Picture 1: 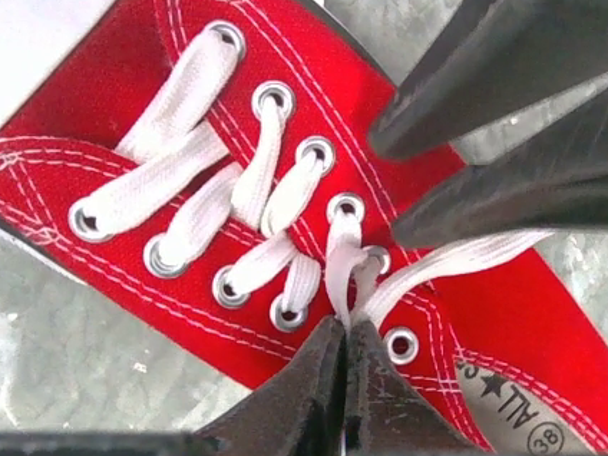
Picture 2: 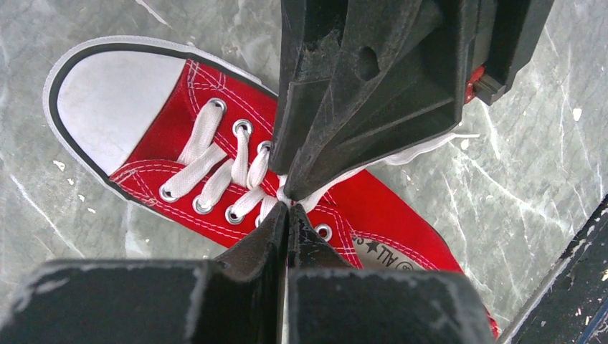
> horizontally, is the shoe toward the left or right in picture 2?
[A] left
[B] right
A
